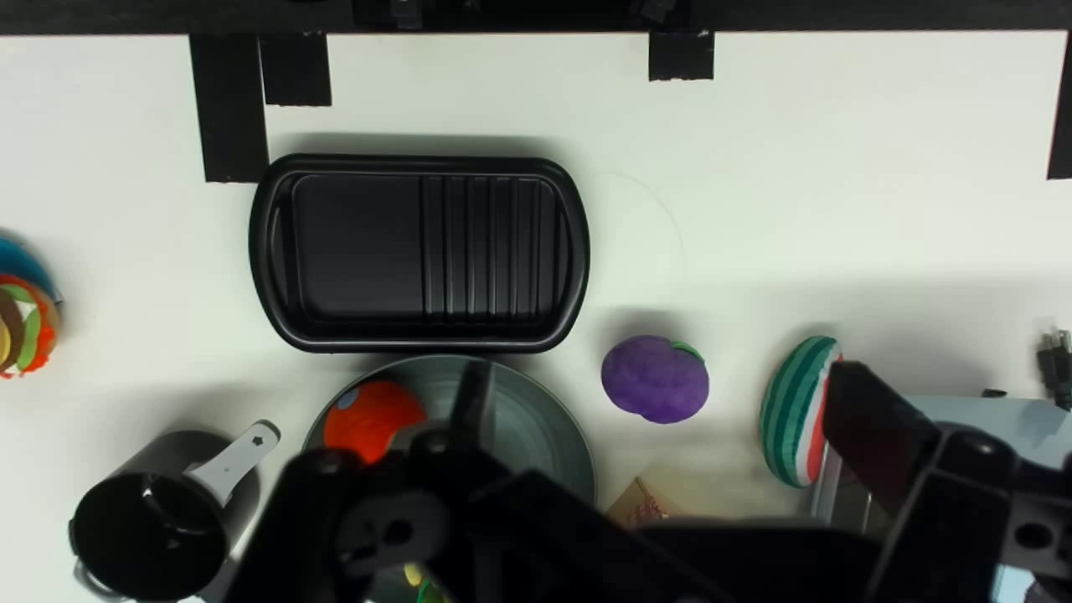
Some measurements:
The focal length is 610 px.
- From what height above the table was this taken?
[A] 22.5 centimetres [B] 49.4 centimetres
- [B] 49.4 centimetres
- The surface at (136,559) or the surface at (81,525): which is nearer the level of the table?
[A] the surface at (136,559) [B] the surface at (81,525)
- [A] the surface at (136,559)
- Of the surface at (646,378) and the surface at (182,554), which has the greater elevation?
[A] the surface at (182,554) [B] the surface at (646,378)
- [B] the surface at (646,378)
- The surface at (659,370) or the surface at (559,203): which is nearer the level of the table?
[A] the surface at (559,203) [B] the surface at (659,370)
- [A] the surface at (559,203)
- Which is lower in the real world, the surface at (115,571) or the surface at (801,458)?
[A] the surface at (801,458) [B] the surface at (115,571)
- [A] the surface at (801,458)
